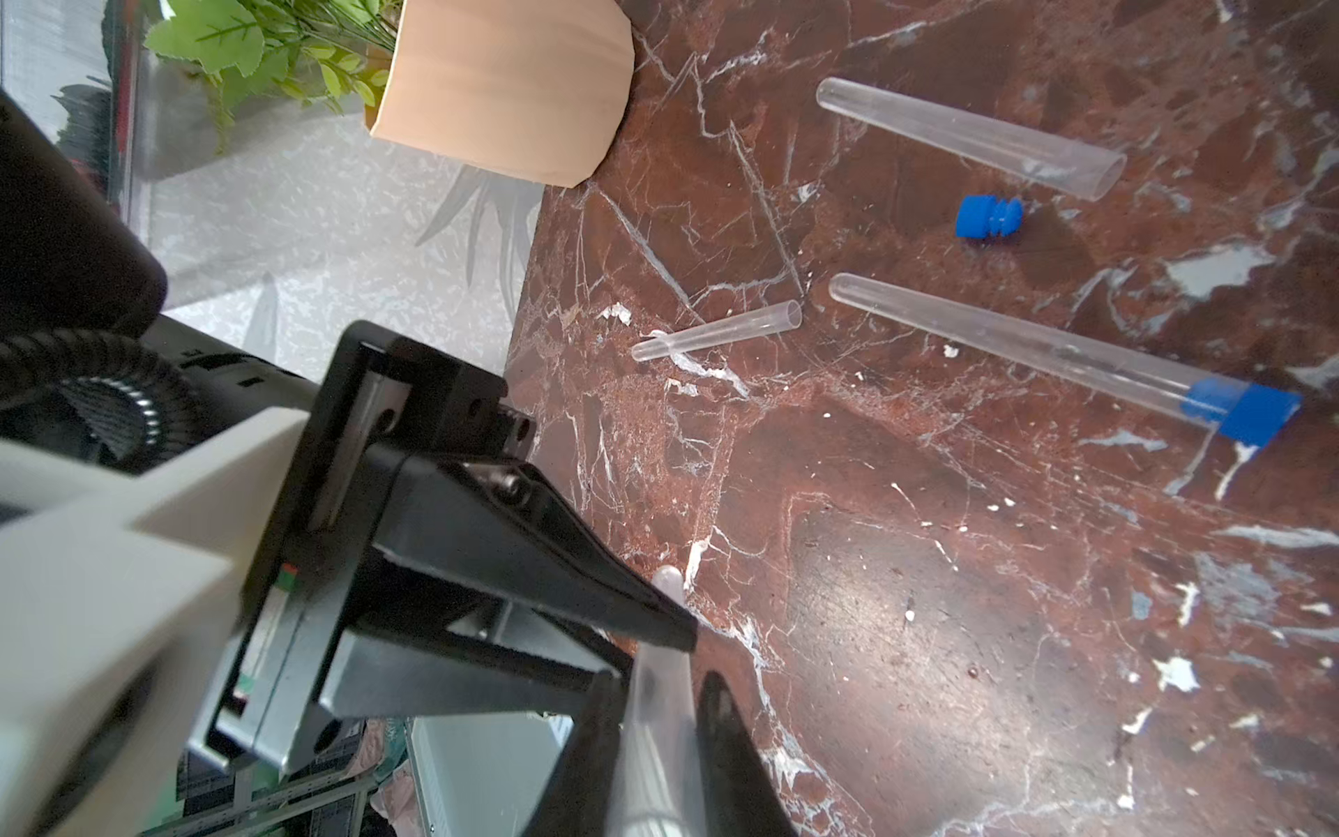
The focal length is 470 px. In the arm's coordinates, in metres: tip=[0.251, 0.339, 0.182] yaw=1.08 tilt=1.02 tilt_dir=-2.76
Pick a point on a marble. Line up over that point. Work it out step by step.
Marble: pixel (1015, 600)
Where the gripper would land: (970, 584)
Offset right in the picture: about 0.015 m
Offset up in the picture: about -0.003 m
Picture right, in the arm's axes = (cos(yaw), sin(yaw)) = (cos(1.08), sin(1.08)) = (0.471, 0.882)
Picture up, in the arm's axes = (-sin(yaw), cos(yaw)) = (-0.882, 0.471)
Move = offset right * picture right + offset up * picture up = 0.015 * (0.471, 0.882) + (-0.003) * (-0.882, 0.471) = (0.010, 0.012) m
Goal = tip + move = (0.251, 0.339) + (0.010, 0.012) = (0.261, 0.351) m
Distance to move = sqrt(0.010^2 + 0.012^2) = 0.016 m
Already lined up (within 0.02 m)? 0.016 < 0.02, so yes
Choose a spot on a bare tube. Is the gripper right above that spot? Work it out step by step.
Bare tube: pixel (1071, 167)
Where the gripper would land: (970, 584)
Offset right in the picture: about 0.045 m
Offset up in the picture: about 0.153 m
Picture right, in the arm's axes = (cos(yaw), sin(yaw)) = (cos(1.08), sin(1.08)) = (0.471, 0.882)
Picture up, in the arm's axes = (-sin(yaw), cos(yaw)) = (-0.882, 0.471)
Move = offset right * picture right + offset up * picture up = 0.045 * (0.471, 0.882) + 0.153 * (-0.882, 0.471) = (-0.114, 0.112) m
Goal = tip + move = (0.251, 0.339) + (-0.114, 0.112) = (0.137, 0.451) m
Distance to move = sqrt((-0.114)^2 + 0.112^2) = 0.160 m
Lined up (within 0.02 m)? 0.160 >= 0.02, so no
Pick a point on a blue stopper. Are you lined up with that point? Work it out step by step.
Blue stopper: pixel (987, 216)
Where the gripper would land: (970, 584)
Offset right in the picture: about 0.019 m
Offset up in the picture: about 0.142 m
Picture right, in the arm's axes = (cos(yaw), sin(yaw)) = (cos(1.08), sin(1.08)) = (0.471, 0.882)
Picture up, in the arm's axes = (-sin(yaw), cos(yaw)) = (-0.882, 0.471)
Move = offset right * picture right + offset up * picture up = 0.019 * (0.471, 0.882) + 0.142 * (-0.882, 0.471) = (-0.116, 0.084) m
Goal = tip + move = (0.251, 0.339) + (-0.116, 0.084) = (0.135, 0.423) m
Distance to move = sqrt((-0.116)^2 + 0.084^2) = 0.143 m
Lined up (within 0.02 m)? 0.143 >= 0.02, so no
